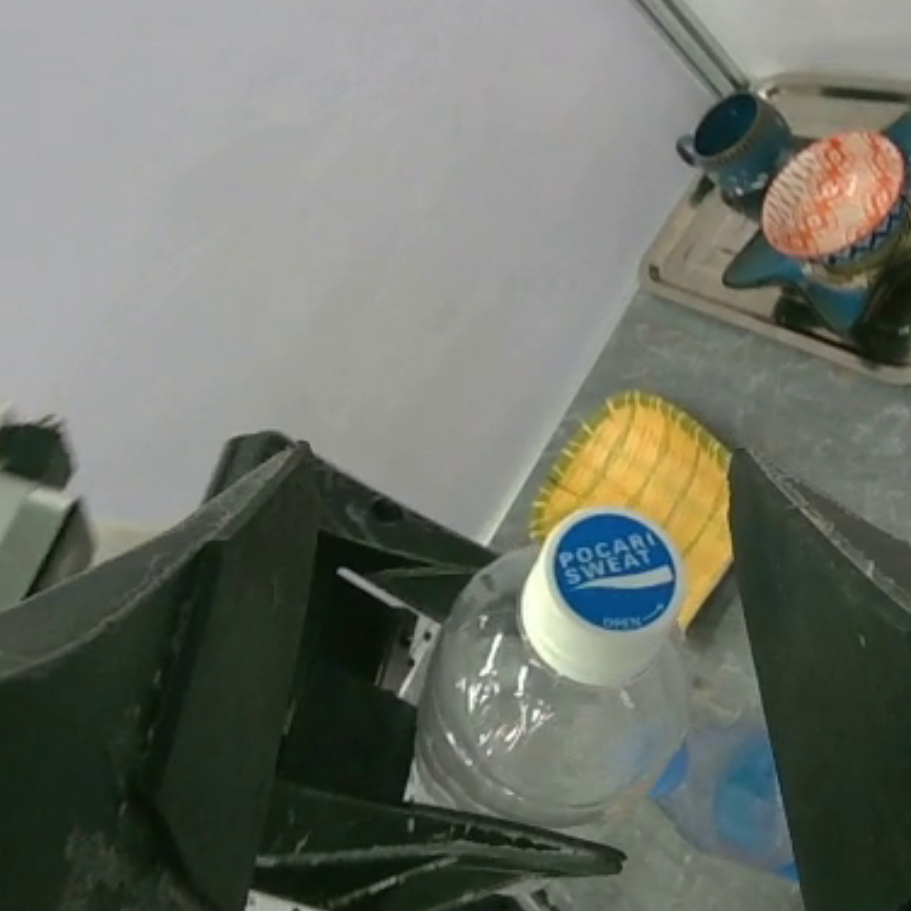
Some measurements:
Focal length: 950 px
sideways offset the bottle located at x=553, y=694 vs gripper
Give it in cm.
0.6 right

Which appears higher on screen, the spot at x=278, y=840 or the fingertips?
the fingertips

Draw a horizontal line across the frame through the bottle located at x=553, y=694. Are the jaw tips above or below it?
above

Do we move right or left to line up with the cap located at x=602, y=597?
right

